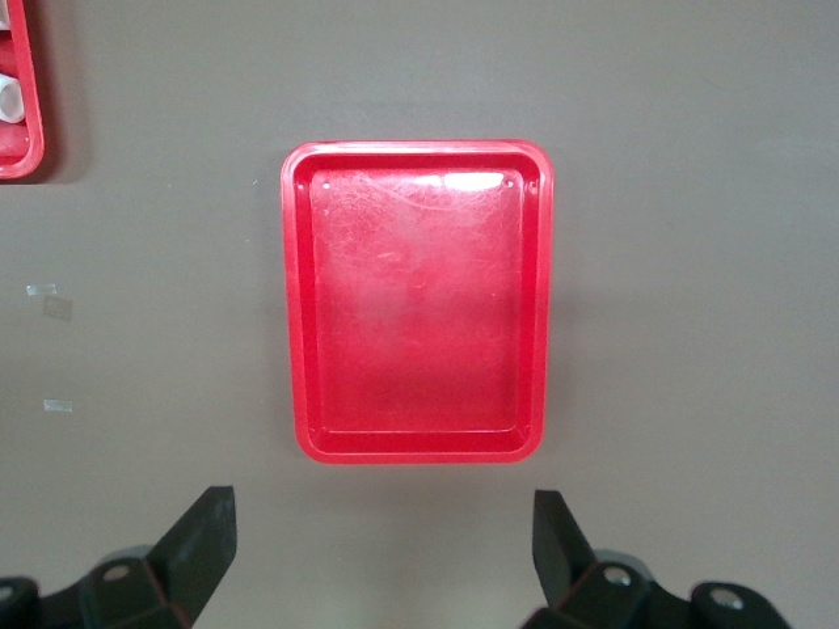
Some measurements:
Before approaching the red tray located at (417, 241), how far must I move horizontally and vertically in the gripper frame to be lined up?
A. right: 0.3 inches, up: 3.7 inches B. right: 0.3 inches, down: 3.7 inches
A

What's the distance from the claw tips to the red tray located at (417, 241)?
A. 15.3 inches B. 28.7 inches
A

